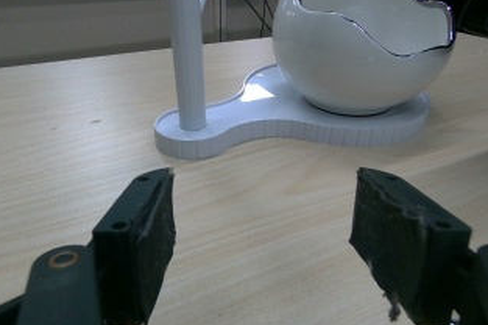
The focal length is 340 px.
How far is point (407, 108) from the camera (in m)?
0.278
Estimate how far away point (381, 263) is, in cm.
8.5
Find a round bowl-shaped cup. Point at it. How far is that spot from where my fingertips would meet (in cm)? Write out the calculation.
Where the fingertips would meet: at (265, 189), depth ≈ 11.4 cm
Round bowl-shaped cup: at (364, 38), depth ≈ 20.9 cm
Ahead = object depth − fingertip depth = 20.9 − 11.4 = 9.5 cm
Right of the fingertips ≈ 6.9 cm
Down from the fingertips ≈ -8.7 cm
Straight-line distance = √(ahead² + right² + down²) = √(9.5² + 6.9² + (-8.7)²) = 14.6 cm
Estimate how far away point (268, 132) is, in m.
0.261
